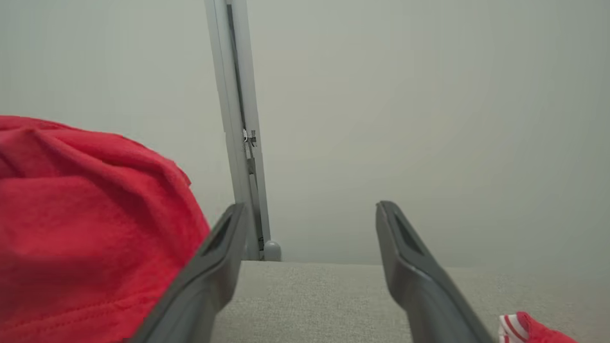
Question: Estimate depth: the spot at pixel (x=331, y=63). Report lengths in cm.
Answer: 58.9 cm.

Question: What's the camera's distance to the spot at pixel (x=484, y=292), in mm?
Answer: 346 mm.

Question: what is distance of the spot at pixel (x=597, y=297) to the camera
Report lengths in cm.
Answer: 33.5 cm.

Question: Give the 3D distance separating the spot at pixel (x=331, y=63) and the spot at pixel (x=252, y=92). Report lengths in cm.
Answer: 16.3 cm.

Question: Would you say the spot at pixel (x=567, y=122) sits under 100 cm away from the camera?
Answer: Yes.

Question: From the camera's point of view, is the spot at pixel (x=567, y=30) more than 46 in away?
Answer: No.

